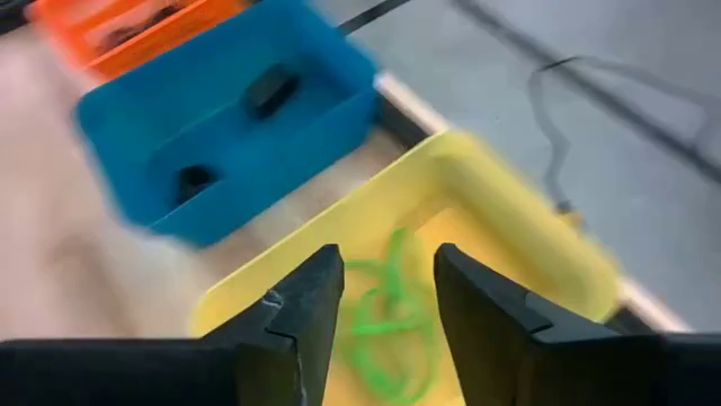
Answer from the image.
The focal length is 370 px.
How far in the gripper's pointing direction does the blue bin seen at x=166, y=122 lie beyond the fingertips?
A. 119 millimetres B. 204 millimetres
B.
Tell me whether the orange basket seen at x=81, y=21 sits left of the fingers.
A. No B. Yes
B.
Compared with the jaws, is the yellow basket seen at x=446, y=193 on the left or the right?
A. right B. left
A.
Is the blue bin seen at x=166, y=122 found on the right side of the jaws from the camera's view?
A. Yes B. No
B.
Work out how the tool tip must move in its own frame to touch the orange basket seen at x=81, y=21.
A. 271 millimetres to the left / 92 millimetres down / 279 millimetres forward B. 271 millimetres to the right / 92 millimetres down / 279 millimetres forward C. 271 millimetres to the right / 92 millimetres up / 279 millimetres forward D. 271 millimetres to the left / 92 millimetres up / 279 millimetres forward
D.
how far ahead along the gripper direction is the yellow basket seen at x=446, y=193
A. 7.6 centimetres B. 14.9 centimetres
B.
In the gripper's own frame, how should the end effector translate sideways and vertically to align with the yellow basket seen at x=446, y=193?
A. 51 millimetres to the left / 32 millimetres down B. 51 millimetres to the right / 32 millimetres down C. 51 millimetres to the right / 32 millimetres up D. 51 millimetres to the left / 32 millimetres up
B.
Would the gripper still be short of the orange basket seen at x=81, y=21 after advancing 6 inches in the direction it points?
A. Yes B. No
A.
